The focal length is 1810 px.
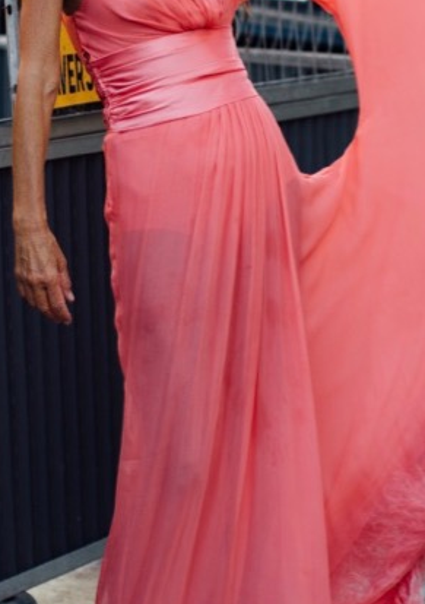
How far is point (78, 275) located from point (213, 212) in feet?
3.52

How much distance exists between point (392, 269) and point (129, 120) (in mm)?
623

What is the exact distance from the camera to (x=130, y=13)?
348 centimetres

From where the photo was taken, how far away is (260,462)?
357cm

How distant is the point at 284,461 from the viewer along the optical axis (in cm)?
356

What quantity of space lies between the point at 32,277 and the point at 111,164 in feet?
0.96

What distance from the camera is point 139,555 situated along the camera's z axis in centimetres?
355

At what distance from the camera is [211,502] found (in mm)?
3551

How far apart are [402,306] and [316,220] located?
249mm

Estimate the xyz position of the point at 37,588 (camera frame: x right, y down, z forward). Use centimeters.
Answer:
(-47, 77, 492)

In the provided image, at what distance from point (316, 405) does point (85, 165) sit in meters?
1.13

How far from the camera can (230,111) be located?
3554 mm

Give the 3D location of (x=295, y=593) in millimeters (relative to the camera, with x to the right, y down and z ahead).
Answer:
(159, 554, 3513)

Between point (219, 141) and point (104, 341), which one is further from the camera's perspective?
point (104, 341)

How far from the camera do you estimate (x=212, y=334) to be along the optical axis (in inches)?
139

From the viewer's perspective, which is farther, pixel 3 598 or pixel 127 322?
pixel 3 598

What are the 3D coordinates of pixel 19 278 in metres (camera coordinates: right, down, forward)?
(-0.37, -0.05, 3.50)

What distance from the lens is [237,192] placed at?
3524 millimetres

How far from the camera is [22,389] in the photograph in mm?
4359

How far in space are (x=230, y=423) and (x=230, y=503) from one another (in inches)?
6.1

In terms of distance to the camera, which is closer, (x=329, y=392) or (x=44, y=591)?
(x=329, y=392)
